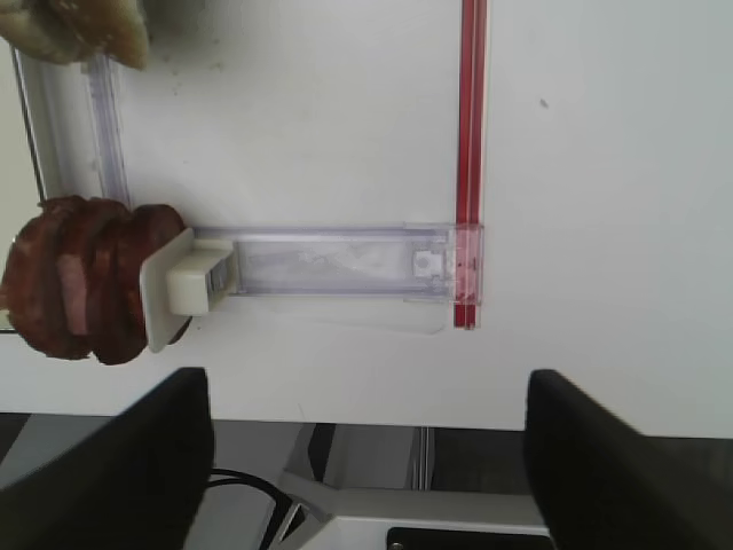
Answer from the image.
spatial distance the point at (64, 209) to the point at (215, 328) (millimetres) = 92
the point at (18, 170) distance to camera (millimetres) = 267
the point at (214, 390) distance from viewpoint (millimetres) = 295
